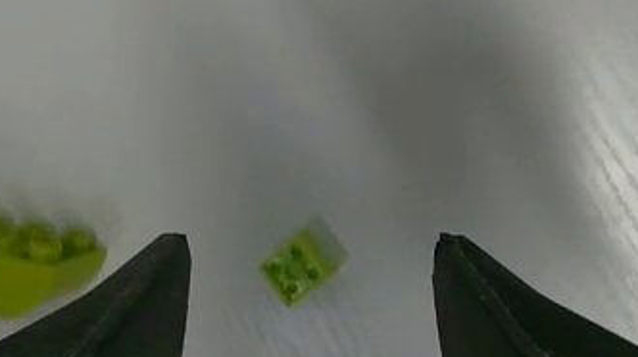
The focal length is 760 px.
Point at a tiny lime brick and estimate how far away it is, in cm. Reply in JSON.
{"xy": [302, 265], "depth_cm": 22.2}
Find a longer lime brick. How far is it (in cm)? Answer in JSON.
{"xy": [8, 264], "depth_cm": 22.2}
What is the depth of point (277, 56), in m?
0.23
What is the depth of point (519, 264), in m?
0.22
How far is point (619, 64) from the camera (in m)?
0.21
